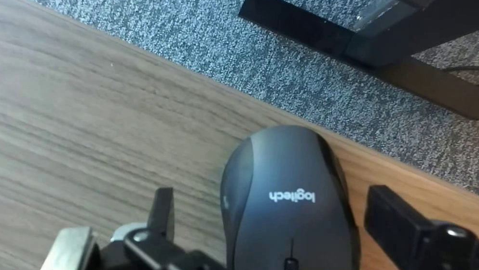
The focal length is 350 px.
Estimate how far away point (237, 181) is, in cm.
18.3
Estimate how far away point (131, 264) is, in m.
0.110
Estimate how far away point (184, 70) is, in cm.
20.1
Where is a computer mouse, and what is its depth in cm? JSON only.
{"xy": [290, 197], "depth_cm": 17.0}
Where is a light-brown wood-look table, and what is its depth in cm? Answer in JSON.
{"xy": [68, 110], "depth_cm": 20.4}
